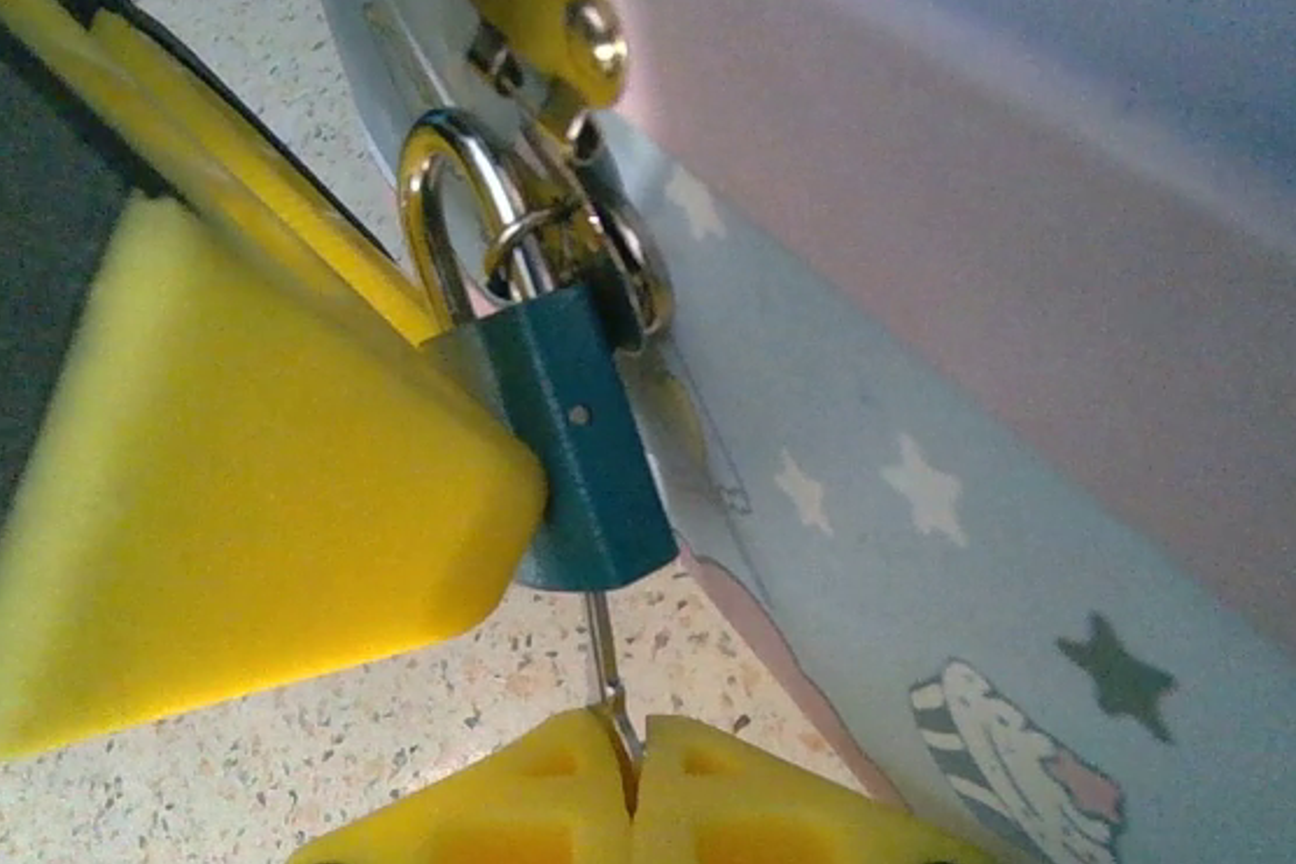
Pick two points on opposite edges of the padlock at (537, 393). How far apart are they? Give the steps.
Physical size ~ 4.5 cm
Edges: (426, 114), (614, 585)
Size in pixels = sqrt((614 - 426)**2 + (585 - 114)**2) = 507 px
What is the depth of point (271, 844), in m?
0.182
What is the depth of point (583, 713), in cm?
9.0
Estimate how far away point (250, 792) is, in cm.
18.9
